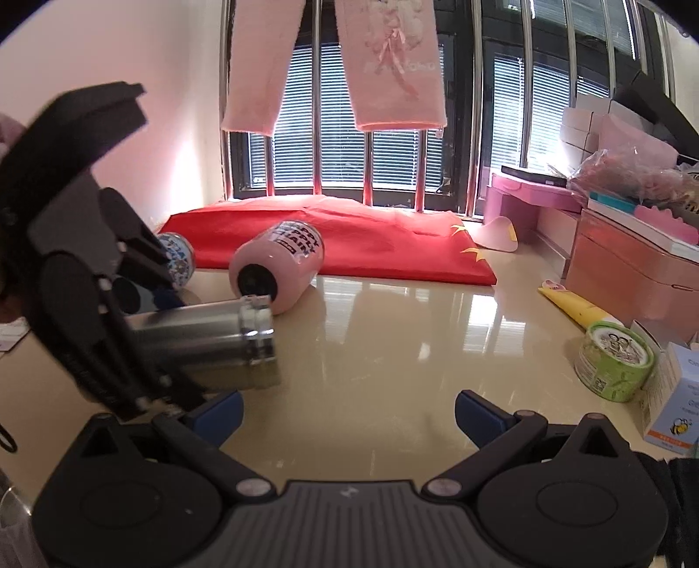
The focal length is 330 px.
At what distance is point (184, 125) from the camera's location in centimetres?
72.2

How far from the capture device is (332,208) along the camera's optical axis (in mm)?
627

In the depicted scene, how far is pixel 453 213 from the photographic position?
28.88 inches

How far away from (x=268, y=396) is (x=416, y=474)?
121 mm

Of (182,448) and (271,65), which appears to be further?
(271,65)

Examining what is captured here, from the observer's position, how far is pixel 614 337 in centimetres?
23.6

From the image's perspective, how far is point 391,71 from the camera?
20.77 inches

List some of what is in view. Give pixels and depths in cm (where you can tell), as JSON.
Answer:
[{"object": "white box", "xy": [672, 402]}, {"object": "beige table", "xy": [393, 332], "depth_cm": 31.3}, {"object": "yellow tube", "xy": [577, 305], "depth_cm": 33.0}, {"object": "steel cup", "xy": [205, 336], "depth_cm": 18.5}, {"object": "blue-patterned cup", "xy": [176, 255], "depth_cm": 34.5}, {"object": "red flag cloth", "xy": [349, 249], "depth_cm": 50.0}]

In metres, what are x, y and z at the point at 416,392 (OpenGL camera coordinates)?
(0.048, -0.060, -0.240)

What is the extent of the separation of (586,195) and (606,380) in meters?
0.326

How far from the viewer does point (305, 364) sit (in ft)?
0.879

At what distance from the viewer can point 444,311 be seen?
350mm

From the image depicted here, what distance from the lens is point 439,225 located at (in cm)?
64.2

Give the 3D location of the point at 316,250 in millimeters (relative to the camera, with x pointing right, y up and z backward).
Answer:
(-42, 72, -367)

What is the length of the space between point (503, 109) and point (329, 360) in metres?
0.814

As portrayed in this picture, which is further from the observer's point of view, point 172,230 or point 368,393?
point 172,230

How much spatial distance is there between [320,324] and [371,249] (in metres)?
0.225

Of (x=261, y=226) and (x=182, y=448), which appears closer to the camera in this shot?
(x=182, y=448)
